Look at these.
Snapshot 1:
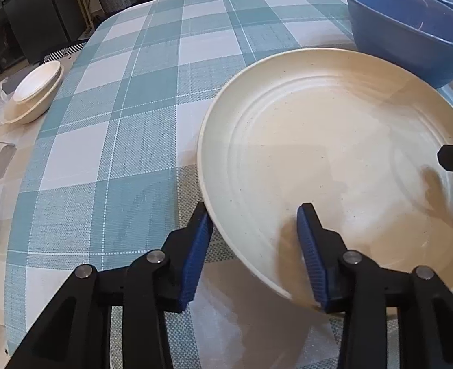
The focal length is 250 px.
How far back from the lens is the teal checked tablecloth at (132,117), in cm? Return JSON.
{"result_cm": 27.5}

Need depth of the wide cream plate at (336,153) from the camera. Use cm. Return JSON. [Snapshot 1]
{"result_cm": 18.1}

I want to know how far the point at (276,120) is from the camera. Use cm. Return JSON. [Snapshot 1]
{"result_cm": 18.9}

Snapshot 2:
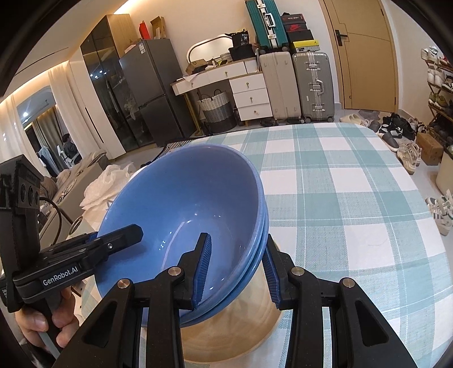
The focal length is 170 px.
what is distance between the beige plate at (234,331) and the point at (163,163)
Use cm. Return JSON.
{"result_cm": 23.4}

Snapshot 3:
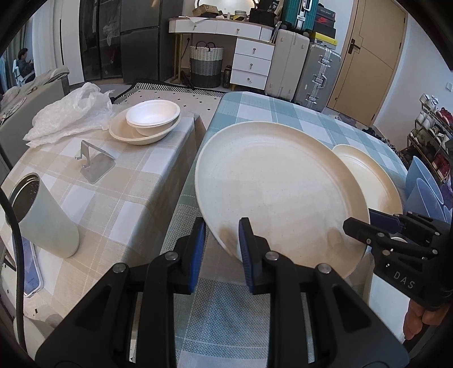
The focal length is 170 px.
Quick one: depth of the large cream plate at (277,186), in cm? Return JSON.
{"result_cm": 19.1}

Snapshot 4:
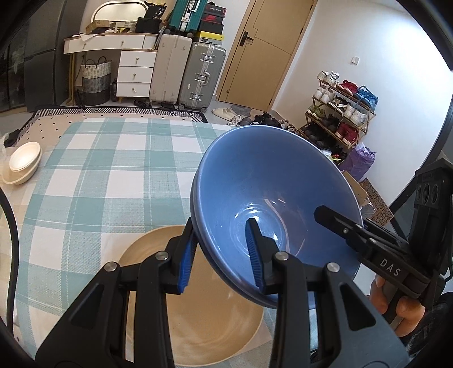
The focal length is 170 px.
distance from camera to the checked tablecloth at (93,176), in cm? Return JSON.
{"result_cm": 35.5}

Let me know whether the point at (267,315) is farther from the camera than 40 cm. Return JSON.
{"result": false}

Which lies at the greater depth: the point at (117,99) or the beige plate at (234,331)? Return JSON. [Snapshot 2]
{"result": "point at (117,99)"}

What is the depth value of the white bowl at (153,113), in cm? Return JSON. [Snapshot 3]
{"result_cm": 48.1}

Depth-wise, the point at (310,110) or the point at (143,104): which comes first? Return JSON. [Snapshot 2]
{"result": "point at (310,110)"}

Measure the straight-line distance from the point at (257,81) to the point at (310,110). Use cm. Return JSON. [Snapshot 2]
{"result_cm": 68.2}

